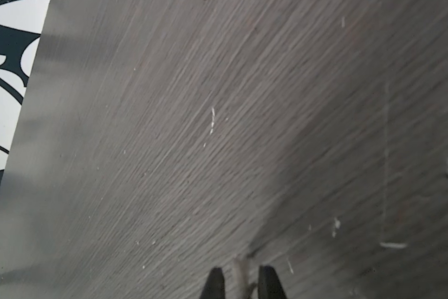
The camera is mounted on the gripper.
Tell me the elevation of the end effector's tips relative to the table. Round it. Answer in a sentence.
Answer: The drop is 3 cm.
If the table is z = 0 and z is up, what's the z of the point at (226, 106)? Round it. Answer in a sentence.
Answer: Its height is 0 cm.
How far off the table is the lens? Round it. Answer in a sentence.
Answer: It's 9 cm up.
